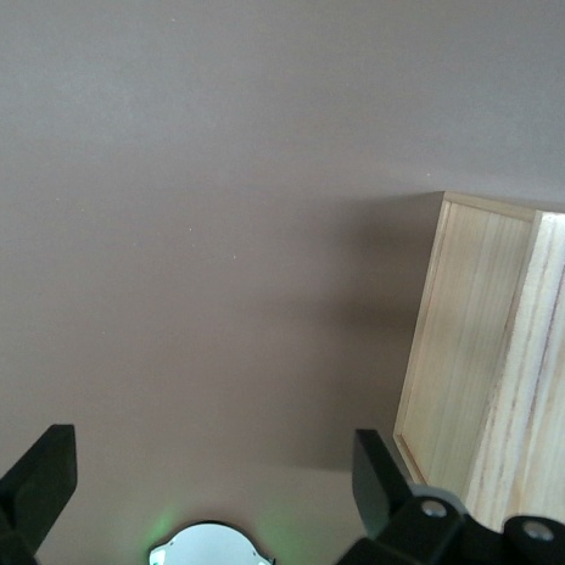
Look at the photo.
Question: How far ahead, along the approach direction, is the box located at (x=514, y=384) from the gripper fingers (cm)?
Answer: 24.7

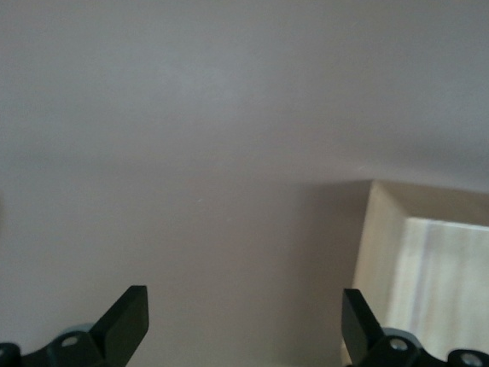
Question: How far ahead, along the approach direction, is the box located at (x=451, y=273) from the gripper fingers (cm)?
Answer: 21.5

